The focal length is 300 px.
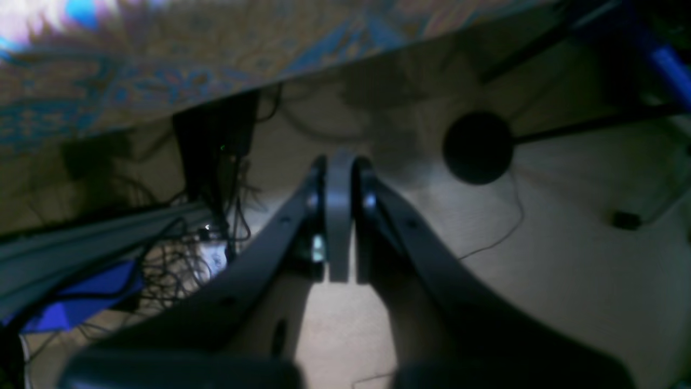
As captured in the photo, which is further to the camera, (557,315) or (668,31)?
(557,315)

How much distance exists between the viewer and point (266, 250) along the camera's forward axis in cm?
7.2

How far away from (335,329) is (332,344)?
4.7 cm

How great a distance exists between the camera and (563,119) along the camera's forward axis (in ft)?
2.753

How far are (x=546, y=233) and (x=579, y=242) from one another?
0.372ft

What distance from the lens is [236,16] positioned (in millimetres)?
147

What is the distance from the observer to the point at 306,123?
0.776 m

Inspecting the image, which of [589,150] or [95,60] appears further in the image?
[589,150]

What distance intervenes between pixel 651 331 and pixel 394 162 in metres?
0.993

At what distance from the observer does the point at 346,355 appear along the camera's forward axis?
88.3 centimetres

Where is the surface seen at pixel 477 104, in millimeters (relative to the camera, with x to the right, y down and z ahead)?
(362, -249, 813)

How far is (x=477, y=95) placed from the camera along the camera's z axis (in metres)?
0.811

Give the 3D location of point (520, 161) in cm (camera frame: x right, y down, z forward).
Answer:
(49.5, -9.5, 83.9)

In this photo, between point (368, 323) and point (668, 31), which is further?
point (368, 323)

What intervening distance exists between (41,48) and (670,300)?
1.461 m

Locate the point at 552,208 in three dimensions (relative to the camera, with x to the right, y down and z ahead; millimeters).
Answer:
(604, 38, 861)

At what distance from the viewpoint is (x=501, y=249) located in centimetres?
86.1

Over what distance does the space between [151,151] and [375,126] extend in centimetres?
59.6

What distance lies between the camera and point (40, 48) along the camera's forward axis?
13.3 cm

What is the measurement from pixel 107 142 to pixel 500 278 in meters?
1.149

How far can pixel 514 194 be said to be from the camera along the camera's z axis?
0.846 metres
